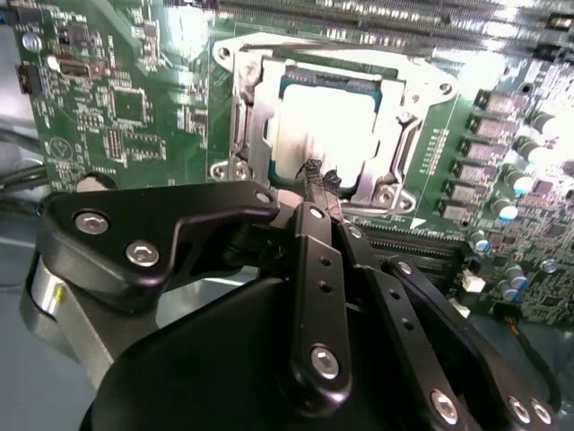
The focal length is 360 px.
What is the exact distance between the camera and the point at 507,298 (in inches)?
7.38

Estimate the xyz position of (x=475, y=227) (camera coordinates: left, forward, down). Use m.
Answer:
(-0.096, 0.178, 0.007)

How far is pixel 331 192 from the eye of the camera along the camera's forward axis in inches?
5.77

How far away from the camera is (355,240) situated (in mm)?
120

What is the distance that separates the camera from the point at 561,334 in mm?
202

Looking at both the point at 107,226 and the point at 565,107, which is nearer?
the point at 107,226

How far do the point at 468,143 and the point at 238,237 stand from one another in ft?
0.365

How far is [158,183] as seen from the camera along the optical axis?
0.615ft

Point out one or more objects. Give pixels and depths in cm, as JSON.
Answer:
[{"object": "cpu cover", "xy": [399, 135], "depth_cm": 15.4}]

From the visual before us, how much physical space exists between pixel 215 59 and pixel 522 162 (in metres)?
0.144

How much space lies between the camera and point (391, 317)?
0.270 feet

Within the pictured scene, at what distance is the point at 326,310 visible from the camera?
75mm

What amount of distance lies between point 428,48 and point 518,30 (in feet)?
0.107

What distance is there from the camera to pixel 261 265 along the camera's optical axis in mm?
111

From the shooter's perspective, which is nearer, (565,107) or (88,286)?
(88,286)

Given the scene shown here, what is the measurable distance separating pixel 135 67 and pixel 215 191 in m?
0.094

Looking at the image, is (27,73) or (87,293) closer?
(87,293)

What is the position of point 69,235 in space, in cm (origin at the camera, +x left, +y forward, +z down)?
(4.1, 6.7, 0.4)
